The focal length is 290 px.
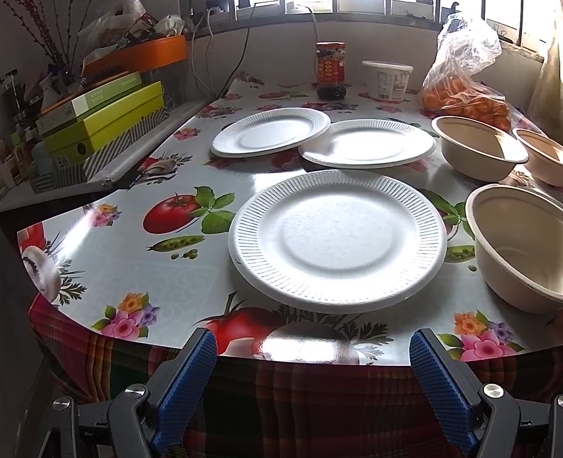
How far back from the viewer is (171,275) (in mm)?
222

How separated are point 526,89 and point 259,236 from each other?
0.93 m

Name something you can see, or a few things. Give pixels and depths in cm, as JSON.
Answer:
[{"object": "table", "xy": [93, 264], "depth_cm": 23.8}]

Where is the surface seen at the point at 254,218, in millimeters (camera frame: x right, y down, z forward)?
(-24, -9, 252)

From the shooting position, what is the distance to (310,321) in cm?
17.3

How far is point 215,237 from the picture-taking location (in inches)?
9.95

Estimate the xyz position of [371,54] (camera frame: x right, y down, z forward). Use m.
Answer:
(0.229, -0.486, 0.651)

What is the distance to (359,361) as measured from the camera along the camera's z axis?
0.14m

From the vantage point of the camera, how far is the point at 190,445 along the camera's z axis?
14.3 centimetres

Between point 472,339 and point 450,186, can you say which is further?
point 450,186

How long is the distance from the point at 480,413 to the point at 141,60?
0.81 m

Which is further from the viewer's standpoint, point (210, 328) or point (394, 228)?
point (394, 228)

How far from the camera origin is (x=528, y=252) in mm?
184

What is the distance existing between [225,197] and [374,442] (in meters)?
0.26

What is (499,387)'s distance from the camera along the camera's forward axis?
0.06 m

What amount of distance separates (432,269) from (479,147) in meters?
0.27

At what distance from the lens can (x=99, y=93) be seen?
0.46 meters
